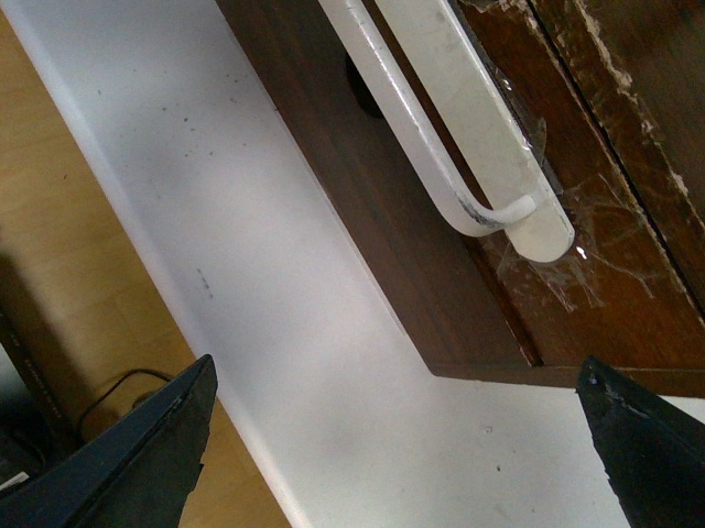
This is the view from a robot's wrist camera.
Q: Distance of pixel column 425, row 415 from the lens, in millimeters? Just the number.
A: 320
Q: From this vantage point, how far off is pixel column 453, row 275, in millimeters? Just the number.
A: 233
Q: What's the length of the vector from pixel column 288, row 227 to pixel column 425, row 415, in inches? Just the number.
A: 6.6
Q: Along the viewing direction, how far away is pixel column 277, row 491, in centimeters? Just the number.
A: 27.4
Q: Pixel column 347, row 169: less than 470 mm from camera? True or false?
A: True.
